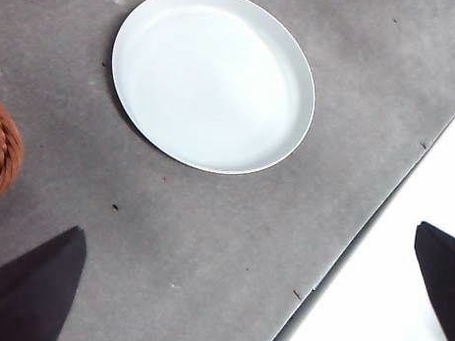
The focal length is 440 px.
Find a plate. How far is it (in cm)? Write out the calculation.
Pixel: (214, 80)
Opposite edges: (128, 17), (298, 145)
Span in pixels = √((298 - 128)² + (145 - 17)²) = 213 px
Actual span ≈ 18.8 cm
Distance = focal length × actual span / span in pixels = 440 × 18.8 / 213 = 38.8 cm
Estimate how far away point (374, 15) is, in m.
0.535
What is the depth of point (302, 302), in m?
0.361
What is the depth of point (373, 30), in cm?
52.4
